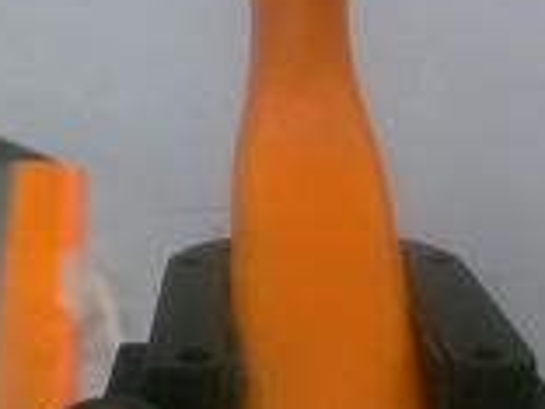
(1) the spot at pixel [473, 393] vs the spot at pixel [462, 29], which is further away
Tell me briefly.
Solution: The spot at pixel [462, 29], by depth.
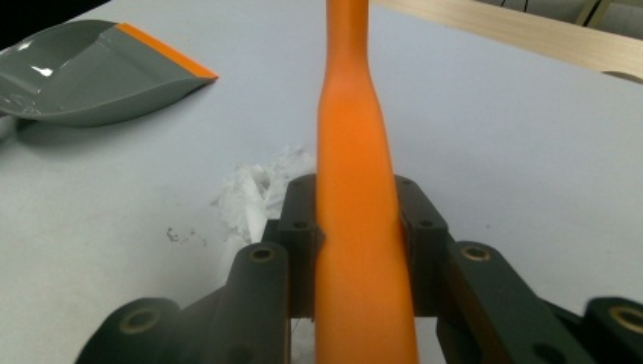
(2) the spot at pixel [622, 97] vs the spot at pixel [170, 232], which is further away
Tell me briefly.
Solution: The spot at pixel [622, 97], by depth.
